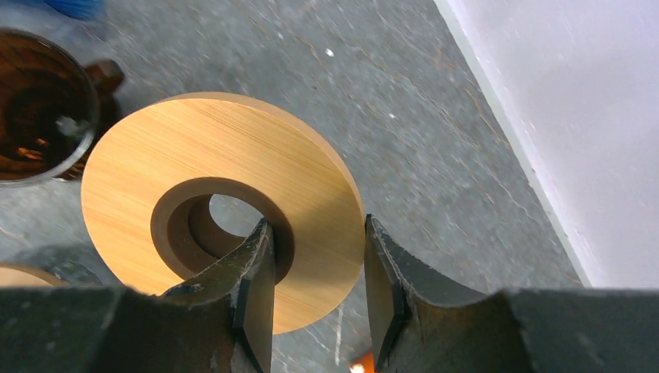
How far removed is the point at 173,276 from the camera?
0.150 meters

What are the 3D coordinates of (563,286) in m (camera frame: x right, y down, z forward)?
(0.318, 0.137, 0.459)

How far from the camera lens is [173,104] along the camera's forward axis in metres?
0.115

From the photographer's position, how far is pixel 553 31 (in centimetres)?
34.1

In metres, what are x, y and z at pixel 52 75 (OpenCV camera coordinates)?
(-0.218, -0.087, 0.262)

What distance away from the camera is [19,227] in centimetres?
29.2

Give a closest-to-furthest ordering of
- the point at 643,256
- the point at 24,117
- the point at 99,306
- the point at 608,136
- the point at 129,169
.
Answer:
the point at 99,306, the point at 129,169, the point at 24,117, the point at 608,136, the point at 643,256

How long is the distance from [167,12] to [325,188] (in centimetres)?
30.1

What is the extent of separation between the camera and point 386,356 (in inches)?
3.46

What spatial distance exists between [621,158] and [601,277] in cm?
19.8

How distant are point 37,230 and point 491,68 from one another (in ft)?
1.673

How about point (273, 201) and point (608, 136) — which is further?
point (608, 136)

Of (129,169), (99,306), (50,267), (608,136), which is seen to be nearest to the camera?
(99,306)

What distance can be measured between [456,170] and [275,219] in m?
0.330

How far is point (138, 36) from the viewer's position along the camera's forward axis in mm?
316

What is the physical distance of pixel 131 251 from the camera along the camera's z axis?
14.5 centimetres

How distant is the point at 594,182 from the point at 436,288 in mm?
432

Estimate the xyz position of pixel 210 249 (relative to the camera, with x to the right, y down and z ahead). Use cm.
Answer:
(-5.6, 2.9, 15.8)

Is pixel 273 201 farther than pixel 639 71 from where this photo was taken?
No

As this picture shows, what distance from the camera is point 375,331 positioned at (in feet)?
0.349

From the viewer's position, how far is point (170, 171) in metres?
0.127

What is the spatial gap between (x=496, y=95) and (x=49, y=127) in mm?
478
